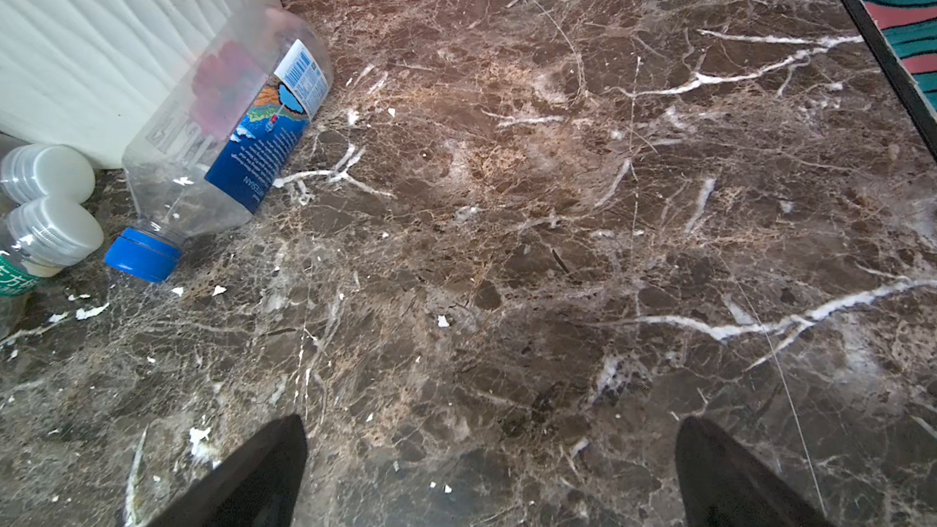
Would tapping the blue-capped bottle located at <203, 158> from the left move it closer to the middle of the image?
Yes.
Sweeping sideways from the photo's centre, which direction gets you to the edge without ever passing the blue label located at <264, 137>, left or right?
Right.
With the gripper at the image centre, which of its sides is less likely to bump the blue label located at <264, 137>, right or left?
Right.
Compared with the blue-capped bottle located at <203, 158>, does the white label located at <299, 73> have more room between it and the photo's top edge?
No.
